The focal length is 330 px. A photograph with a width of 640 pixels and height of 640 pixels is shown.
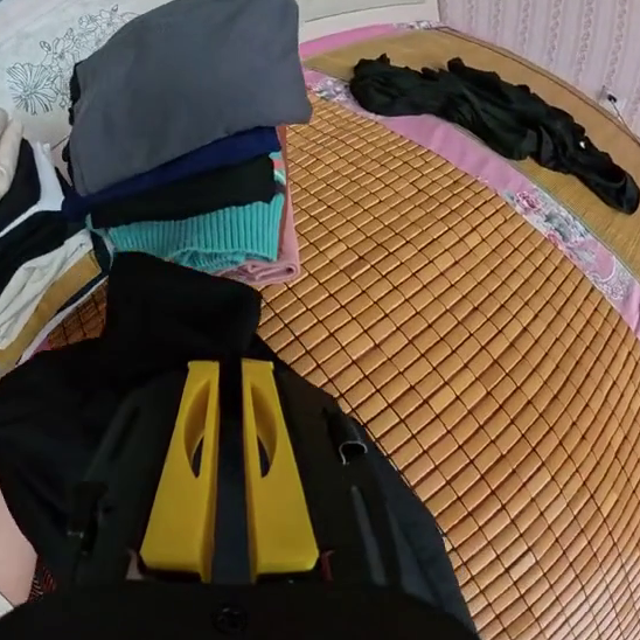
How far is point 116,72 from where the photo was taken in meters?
0.27

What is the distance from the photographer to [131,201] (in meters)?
0.32

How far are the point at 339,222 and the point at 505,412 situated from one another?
345 millimetres

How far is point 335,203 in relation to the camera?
523 mm

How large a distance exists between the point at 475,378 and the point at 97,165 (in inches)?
19.70

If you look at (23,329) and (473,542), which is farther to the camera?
(23,329)

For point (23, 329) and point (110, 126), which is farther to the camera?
point (23, 329)

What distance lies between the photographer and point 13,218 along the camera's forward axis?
0.28 m

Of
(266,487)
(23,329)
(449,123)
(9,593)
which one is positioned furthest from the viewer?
(449,123)

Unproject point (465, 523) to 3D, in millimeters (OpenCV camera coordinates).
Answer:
(173, 209, 308)

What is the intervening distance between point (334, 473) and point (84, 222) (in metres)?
0.46

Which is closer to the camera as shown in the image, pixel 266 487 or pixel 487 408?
pixel 266 487

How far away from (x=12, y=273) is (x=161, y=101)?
0.993 feet

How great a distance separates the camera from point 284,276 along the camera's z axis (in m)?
0.43

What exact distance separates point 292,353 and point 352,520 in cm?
33.8

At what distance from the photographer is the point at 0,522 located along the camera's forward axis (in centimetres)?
24.4

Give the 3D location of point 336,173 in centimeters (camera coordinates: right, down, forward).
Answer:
(3.9, -25.5, 56.2)

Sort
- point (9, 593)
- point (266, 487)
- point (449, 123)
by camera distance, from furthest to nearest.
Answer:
point (449, 123) > point (9, 593) > point (266, 487)

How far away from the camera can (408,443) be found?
35.1 centimetres

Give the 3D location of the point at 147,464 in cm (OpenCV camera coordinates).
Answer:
(-4.0, 3.5, 6.6)

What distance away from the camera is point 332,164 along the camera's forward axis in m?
0.58

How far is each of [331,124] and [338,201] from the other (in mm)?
250

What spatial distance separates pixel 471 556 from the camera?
29.1 centimetres
